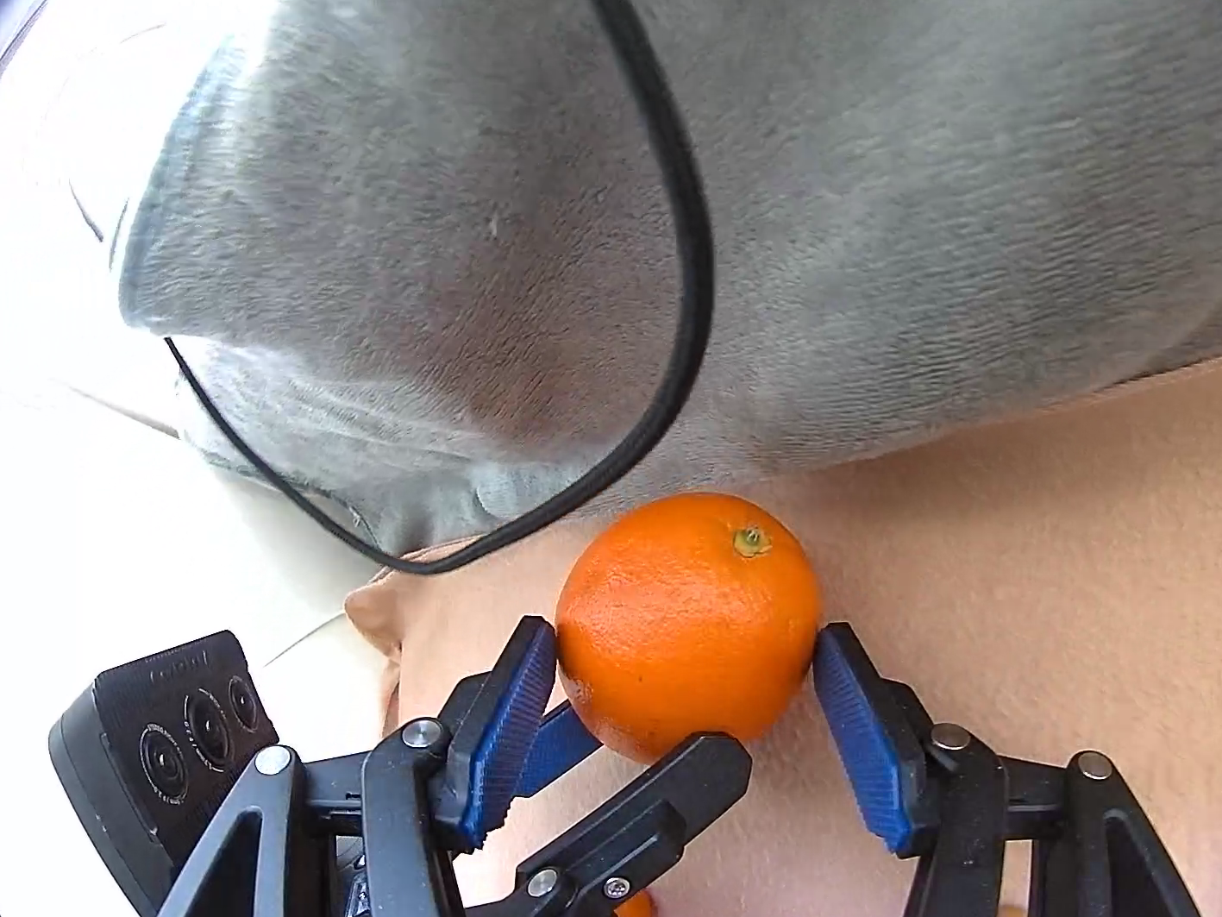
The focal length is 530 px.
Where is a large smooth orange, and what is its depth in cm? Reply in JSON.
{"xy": [687, 614], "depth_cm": 10.3}
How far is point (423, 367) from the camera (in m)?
0.110
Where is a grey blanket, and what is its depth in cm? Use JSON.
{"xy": [994, 182], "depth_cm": 4.6}
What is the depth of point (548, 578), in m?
0.228
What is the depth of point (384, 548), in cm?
28.1
